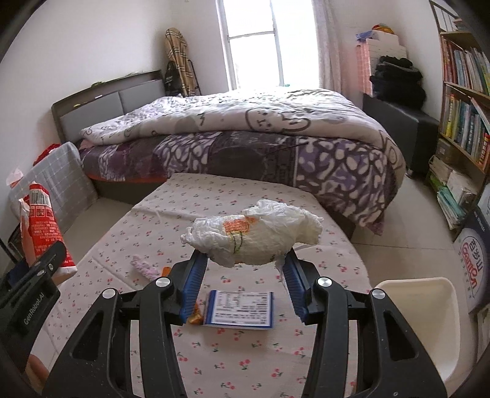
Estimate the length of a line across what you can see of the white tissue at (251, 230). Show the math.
Real size: about 3.3 cm
Edges: (245, 209), (262, 264)
Apparent size = sqrt((262 - 245)^2 + (264 - 209)^2) = 58 px
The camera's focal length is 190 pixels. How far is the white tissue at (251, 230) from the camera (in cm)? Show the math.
Distance from the camera = focal length * real size / apparent size = 190 * 3.3 / 58 = 10.8 cm
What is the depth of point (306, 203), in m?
0.41
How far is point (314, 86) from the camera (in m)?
1.93
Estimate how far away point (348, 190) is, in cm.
42.4
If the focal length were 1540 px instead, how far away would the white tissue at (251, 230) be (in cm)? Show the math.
Distance from the camera = focal length * real size / apparent size = 1540 * 3.3 / 58 = 87.6 cm
